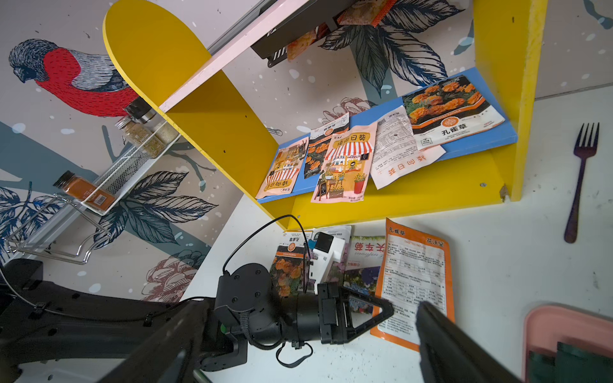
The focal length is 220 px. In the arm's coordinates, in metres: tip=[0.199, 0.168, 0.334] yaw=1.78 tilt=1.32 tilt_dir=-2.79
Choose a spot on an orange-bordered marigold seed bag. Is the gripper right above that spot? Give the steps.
Orange-bordered marigold seed bag: at (414, 275)
Going straight down, the gripper lands: below the image
Gap right in the image ≈ 0.038 m
Gap up in the image ≈ 0.141 m
Image right, in the arm's axes = (cos(yaw), sin(yaw)) = (cos(1.78), sin(1.78)) = (-0.208, 0.978)
Image up, in the arm's axes = (-sin(yaw), cos(yaw)) = (-0.978, -0.208)
Move = gap right × image right + gap up × image up = 0.038 × (-0.208, 0.978) + 0.141 × (-0.978, -0.208) = (-0.146, 0.008) m
Goal = tip + move = (0.199, 0.168) + (-0.146, 0.008) = (0.053, 0.176) m
Distance to move = √((-0.146)² + 0.008²) = 0.146 m
Lined up (within 0.02 m)? 0.146 ≥ 0.02, so no
